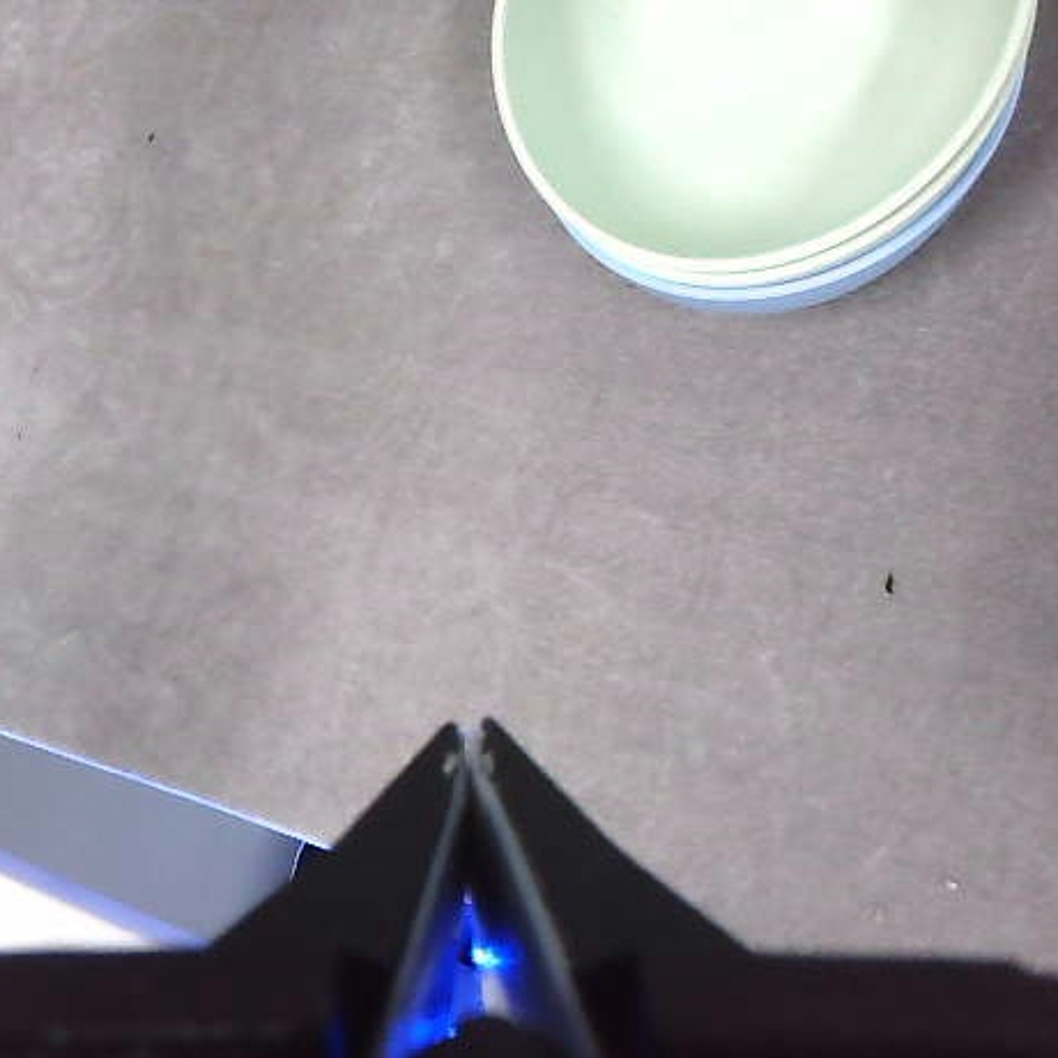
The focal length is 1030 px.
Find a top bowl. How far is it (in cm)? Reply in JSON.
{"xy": [711, 136], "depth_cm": 34.5}
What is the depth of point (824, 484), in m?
0.32
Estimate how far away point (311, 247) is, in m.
0.40
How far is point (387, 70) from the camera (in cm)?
40.7
